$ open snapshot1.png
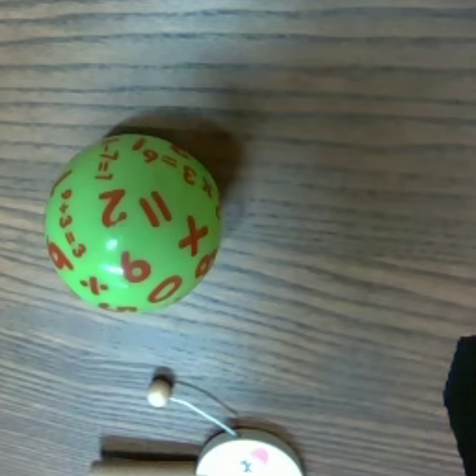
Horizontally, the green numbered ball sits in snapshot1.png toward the left.
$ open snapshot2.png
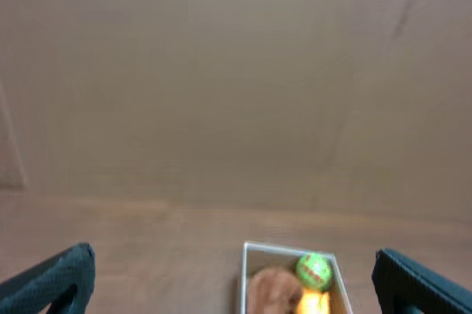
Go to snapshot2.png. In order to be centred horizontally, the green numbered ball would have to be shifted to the left.
